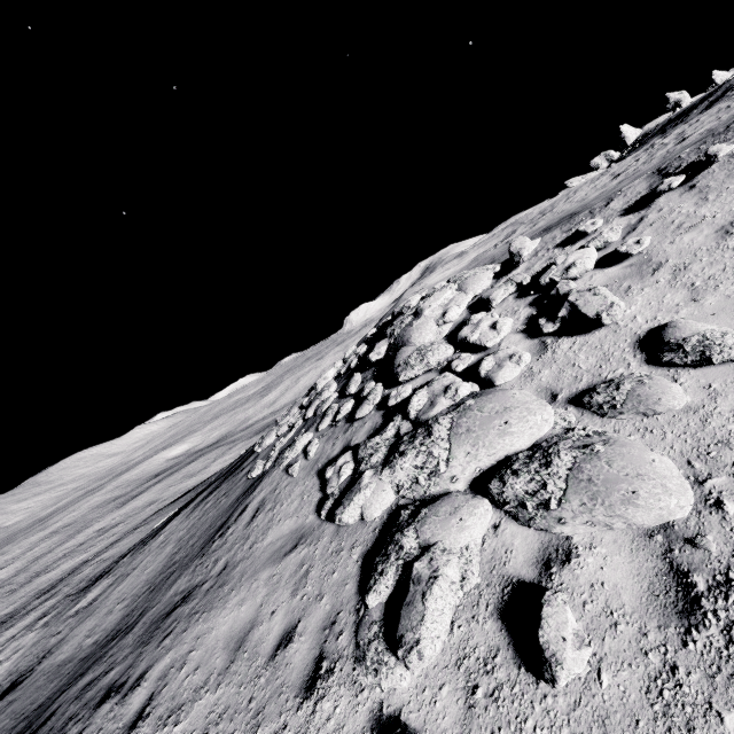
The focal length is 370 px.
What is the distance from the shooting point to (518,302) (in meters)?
8.38

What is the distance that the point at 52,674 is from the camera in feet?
38.9

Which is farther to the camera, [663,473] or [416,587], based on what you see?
[416,587]

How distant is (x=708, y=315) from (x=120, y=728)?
1117 centimetres

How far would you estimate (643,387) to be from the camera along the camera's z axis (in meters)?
4.47

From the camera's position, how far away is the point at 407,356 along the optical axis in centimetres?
932

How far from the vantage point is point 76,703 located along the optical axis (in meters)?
8.27

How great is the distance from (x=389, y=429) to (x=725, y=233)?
647cm

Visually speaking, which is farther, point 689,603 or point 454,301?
point 454,301

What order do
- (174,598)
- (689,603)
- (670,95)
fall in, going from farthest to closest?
(670,95), (174,598), (689,603)

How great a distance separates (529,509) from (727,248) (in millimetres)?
5112

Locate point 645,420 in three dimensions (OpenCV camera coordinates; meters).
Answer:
(3.26, 0.62, 4.30)

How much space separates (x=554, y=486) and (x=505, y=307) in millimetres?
5335

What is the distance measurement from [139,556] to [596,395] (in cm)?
2050

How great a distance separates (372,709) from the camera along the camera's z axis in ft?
12.7

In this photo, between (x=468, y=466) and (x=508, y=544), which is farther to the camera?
(x=468, y=466)

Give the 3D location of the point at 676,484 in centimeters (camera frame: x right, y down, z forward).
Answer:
(288, 109, 342)

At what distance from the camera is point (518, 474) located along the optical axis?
4.54m

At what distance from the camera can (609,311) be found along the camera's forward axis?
5.70 metres

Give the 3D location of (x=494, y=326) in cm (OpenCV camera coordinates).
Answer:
(266, -85, 764)

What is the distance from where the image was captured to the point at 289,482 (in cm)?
996

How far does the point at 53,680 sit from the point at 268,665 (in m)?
11.5

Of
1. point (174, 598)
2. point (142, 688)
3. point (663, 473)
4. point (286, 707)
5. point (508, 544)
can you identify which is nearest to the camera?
point (663, 473)
